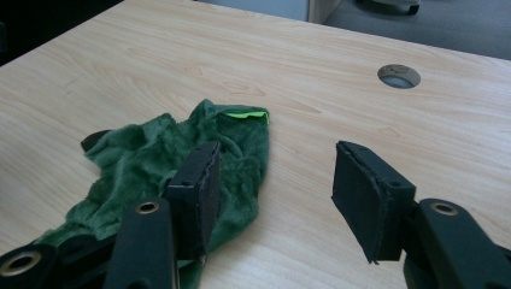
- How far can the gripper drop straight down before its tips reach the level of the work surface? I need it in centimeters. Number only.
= 12.0
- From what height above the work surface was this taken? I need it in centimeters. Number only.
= 21.2
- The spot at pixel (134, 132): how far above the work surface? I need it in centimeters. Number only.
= 2.8
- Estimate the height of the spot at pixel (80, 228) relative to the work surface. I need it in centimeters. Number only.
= 2.4
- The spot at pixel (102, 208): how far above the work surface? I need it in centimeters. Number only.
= 2.9
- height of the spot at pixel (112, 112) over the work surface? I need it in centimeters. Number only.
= 0.0
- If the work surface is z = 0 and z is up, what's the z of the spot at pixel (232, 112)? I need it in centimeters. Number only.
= 2.3
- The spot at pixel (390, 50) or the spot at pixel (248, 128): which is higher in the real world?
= spot at pixel (248, 128)
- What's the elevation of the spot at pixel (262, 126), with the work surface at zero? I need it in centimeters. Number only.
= 1.7
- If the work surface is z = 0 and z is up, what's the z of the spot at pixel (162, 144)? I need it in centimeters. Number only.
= 1.7
